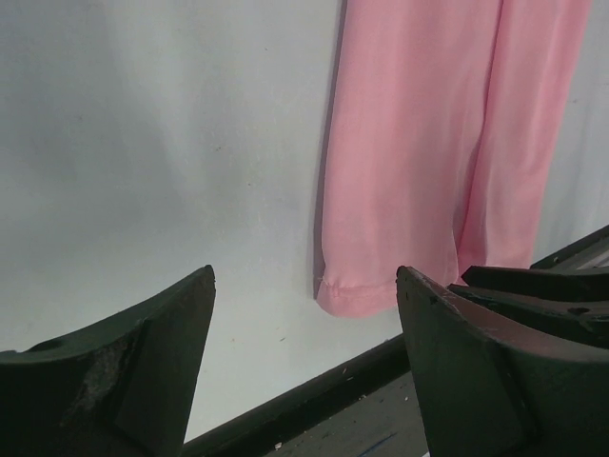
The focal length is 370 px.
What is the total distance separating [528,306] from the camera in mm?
213

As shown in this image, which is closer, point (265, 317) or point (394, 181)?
point (265, 317)

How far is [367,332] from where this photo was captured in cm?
28.2

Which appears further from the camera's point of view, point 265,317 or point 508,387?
point 265,317

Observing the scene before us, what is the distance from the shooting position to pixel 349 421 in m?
0.297

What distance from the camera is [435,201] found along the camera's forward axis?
274 millimetres

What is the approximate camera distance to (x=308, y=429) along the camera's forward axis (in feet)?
0.902

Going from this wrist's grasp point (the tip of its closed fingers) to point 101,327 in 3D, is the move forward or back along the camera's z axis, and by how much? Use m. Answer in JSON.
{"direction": "back", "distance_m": 0.061}

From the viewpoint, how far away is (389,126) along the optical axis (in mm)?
231

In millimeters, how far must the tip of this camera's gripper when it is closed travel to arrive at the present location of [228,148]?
77

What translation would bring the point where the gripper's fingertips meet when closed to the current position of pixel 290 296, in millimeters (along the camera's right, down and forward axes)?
(-9, 23, 83)

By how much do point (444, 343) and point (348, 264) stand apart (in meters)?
0.143

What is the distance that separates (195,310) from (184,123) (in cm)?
9.0

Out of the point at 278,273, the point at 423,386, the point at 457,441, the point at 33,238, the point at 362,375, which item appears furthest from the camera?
the point at 362,375

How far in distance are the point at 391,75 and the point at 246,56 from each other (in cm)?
9.0

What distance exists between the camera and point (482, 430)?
0.078 m

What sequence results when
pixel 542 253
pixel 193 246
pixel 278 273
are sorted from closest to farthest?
1. pixel 193 246
2. pixel 278 273
3. pixel 542 253

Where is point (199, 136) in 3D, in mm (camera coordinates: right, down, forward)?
(-51, -44, 174)

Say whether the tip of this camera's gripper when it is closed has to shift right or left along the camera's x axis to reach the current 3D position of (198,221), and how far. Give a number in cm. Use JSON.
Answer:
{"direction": "left", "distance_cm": 5.3}

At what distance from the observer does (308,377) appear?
0.261m

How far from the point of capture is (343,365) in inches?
10.98

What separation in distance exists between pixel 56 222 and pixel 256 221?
3.61 inches

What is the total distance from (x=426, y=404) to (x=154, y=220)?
138 mm

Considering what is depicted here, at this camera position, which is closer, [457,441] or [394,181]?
[457,441]

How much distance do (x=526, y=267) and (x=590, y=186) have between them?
0.146 meters

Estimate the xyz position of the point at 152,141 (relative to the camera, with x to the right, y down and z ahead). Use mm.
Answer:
(-69, -40, 164)

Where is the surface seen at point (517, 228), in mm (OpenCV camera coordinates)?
(192, -2, 339)
